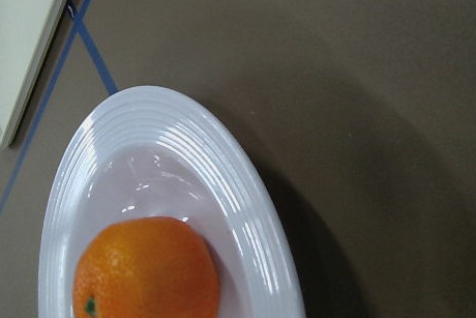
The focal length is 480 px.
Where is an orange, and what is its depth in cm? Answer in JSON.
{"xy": [145, 281], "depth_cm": 18.8}
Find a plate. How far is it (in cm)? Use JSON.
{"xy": [150, 154], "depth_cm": 23.7}
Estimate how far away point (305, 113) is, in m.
0.21
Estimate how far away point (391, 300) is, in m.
0.17
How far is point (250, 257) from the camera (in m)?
0.17
